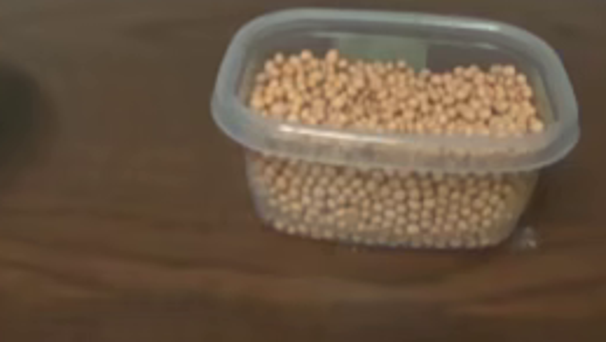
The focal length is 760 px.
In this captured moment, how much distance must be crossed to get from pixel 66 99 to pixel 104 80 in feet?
0.093

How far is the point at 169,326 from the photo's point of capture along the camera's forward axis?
32.0cm

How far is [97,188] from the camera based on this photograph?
0.391 metres

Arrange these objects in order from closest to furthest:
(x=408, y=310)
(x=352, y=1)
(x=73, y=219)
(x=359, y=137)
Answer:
1. (x=359, y=137)
2. (x=408, y=310)
3. (x=73, y=219)
4. (x=352, y=1)

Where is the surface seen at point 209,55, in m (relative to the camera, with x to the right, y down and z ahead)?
(-0.062, -0.078, 0.502)

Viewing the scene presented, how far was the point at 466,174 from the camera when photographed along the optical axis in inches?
12.32

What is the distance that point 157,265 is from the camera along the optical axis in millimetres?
348

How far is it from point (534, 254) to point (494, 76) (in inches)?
3.52

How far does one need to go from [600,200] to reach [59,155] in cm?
28.4

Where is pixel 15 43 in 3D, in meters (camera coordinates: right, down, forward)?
(-0.195, -0.087, 0.515)

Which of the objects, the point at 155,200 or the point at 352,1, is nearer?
the point at 155,200

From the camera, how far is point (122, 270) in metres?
0.346

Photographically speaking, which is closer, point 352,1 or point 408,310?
point 408,310

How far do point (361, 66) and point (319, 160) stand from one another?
96 mm

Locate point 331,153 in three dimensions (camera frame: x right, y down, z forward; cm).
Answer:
(1.1, -0.8, 30.3)

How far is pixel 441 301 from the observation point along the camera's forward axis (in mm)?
332

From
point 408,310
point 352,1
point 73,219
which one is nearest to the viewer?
point 408,310

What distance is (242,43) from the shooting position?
36.4cm

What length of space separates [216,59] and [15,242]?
7.43 inches

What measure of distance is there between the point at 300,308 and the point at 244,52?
0.121 meters

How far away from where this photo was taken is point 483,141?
0.300 metres

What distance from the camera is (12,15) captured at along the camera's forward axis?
1.798 feet
